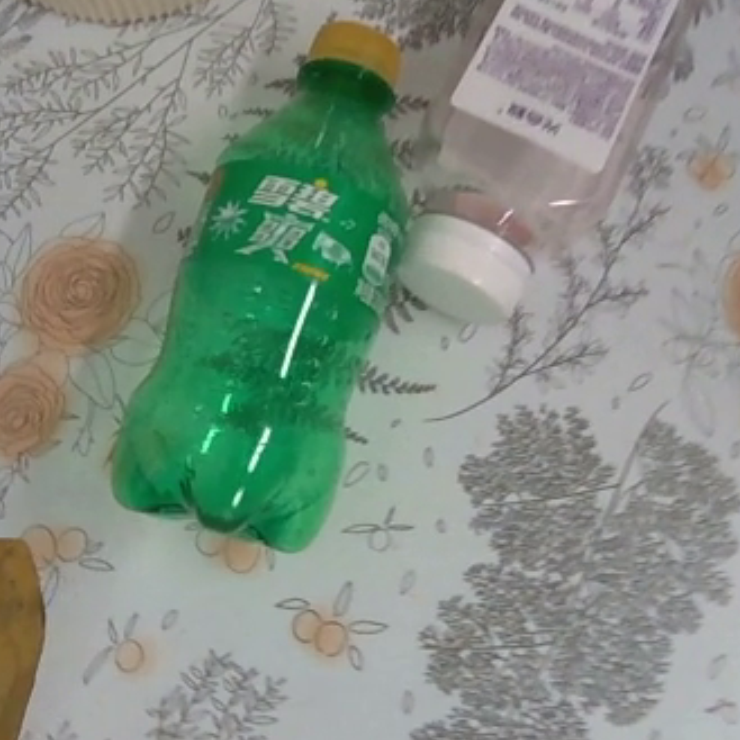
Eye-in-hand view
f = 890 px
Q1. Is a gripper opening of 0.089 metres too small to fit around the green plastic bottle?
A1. no

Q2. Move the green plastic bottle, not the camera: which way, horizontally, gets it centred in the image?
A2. right

